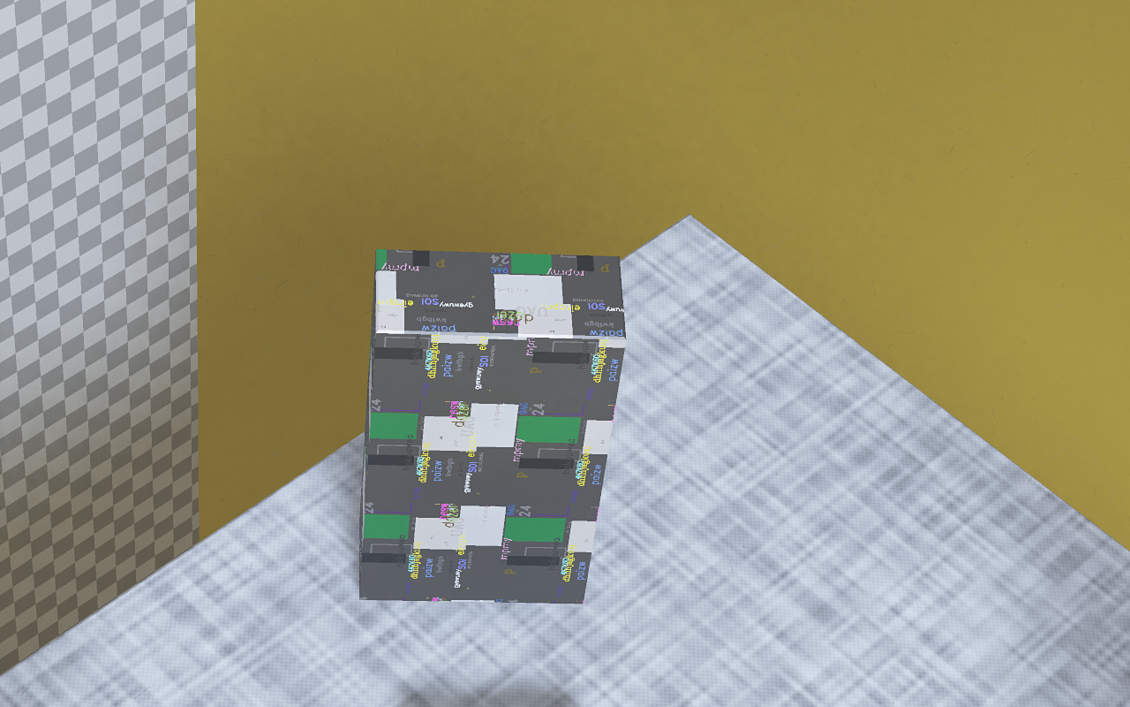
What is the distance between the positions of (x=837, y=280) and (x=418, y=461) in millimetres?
1354

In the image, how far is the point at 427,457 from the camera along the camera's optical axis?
1040 millimetres

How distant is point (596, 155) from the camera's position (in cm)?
243.5

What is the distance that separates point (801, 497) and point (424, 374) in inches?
8.69

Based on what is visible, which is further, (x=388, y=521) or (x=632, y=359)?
(x=632, y=359)

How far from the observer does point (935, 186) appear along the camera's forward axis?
244.9cm

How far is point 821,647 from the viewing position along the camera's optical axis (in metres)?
1.11

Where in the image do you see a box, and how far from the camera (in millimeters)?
(487, 424), 1027 millimeters

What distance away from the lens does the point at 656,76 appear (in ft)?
8.23

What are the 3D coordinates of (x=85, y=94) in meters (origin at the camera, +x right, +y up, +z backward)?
(-0.255, 0.138, -1.494)

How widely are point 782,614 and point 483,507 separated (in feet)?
0.45

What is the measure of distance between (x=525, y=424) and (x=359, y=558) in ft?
0.40

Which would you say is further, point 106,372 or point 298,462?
point 298,462

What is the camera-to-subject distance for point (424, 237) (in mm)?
2351

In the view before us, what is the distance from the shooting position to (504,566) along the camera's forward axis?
1.09 meters

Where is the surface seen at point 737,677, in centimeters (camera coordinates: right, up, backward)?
(6.7, -12.6, -109.7)

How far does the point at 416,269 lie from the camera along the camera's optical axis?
1.01 meters

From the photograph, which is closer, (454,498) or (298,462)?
(454,498)
